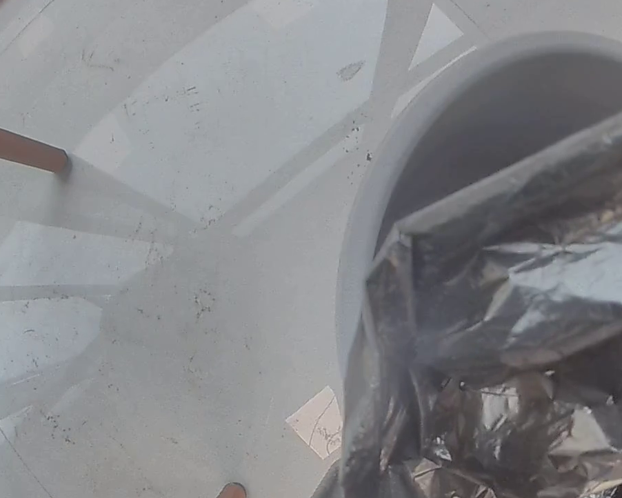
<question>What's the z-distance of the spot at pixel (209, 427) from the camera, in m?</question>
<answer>0.349 m</answer>
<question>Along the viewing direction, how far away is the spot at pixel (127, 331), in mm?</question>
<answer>360 mm</answer>
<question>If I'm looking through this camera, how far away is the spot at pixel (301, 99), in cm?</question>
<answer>36.1 cm</answer>
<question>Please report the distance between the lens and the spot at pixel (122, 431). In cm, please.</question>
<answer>35.5 cm</answer>
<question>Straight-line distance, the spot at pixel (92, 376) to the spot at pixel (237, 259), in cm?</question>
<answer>21.8 cm</answer>
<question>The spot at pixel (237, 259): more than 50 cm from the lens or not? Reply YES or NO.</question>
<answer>NO</answer>
